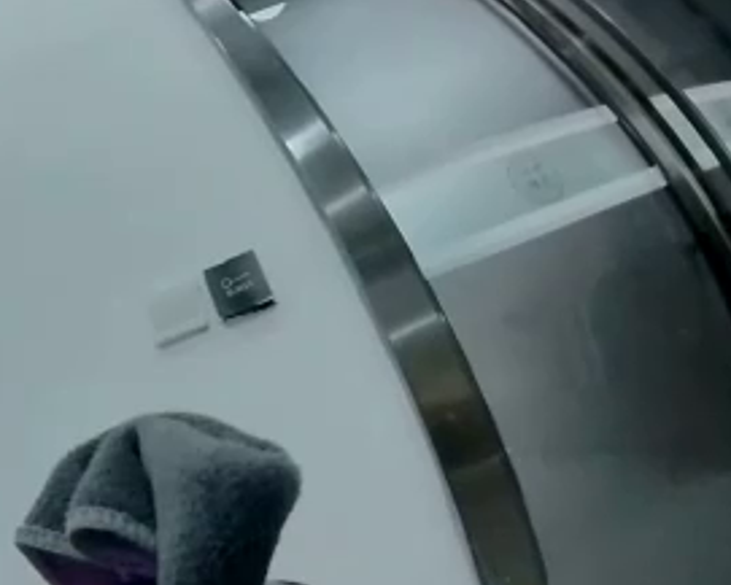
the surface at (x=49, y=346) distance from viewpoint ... 50.8 cm.
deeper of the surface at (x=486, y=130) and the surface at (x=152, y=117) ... The surface at (x=486, y=130).
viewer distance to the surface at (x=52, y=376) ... 49.0 cm.
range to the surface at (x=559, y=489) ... 70.3 cm.
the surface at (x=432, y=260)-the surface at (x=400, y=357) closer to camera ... The surface at (x=400, y=357).
